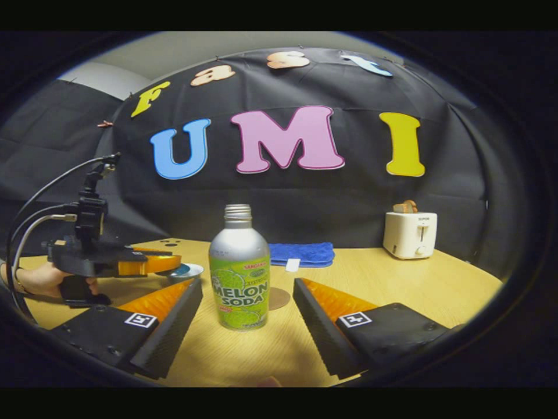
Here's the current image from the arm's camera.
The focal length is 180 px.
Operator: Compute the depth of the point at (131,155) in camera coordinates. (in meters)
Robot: 0.529m
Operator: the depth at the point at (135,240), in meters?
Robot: 0.610m
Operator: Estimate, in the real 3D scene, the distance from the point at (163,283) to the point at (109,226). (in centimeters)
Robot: 57.9cm
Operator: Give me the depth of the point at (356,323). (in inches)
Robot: 2.5in
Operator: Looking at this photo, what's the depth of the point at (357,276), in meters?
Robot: 0.347m
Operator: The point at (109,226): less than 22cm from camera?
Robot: No
